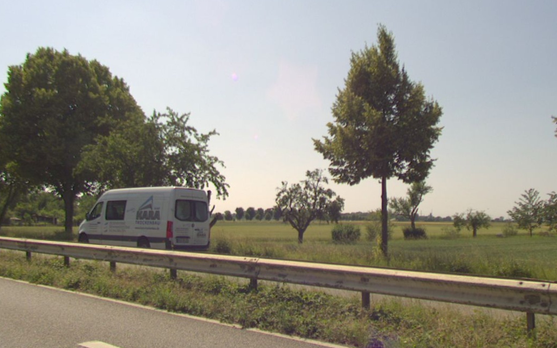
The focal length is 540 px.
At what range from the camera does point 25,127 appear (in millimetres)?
37311

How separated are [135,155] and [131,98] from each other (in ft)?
43.0

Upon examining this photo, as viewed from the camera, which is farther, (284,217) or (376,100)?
(284,217)

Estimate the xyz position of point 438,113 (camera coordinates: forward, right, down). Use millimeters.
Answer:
(23368, 6886, -2510)

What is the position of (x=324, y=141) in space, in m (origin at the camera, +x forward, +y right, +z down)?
(25.56, 2.19, -1.47)

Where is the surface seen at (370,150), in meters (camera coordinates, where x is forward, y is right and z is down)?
(22.47, 3.82, -0.96)

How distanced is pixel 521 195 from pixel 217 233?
68.5 metres

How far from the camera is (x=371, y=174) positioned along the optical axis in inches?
902

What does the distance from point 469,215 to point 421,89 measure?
155 feet

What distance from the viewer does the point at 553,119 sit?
718 inches

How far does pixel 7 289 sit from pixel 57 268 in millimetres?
2150

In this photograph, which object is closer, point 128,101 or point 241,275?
point 241,275

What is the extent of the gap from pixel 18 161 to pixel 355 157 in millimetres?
27967

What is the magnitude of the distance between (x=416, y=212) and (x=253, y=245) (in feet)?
122

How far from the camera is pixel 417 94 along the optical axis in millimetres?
23523

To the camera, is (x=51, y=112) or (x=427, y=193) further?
(x=427, y=193)

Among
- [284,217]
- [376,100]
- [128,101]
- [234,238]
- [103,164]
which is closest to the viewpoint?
[234,238]

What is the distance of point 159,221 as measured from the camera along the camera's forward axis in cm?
1910

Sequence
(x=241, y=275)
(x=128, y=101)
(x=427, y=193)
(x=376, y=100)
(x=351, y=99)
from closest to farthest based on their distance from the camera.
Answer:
(x=241, y=275) → (x=351, y=99) → (x=376, y=100) → (x=128, y=101) → (x=427, y=193)

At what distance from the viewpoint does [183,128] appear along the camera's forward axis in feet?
105

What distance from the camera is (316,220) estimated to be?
44.2 metres

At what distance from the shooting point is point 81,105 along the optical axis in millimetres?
38179

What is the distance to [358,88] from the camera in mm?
23928
